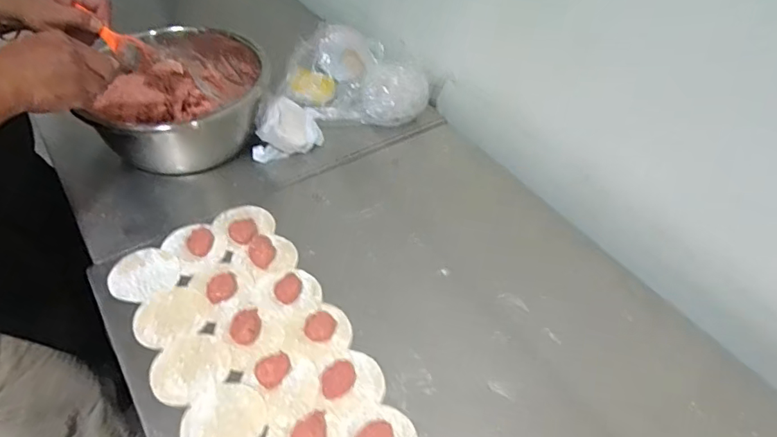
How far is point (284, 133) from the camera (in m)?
0.815
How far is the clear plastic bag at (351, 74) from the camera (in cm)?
92.7
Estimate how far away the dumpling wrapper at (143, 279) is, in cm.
66.4
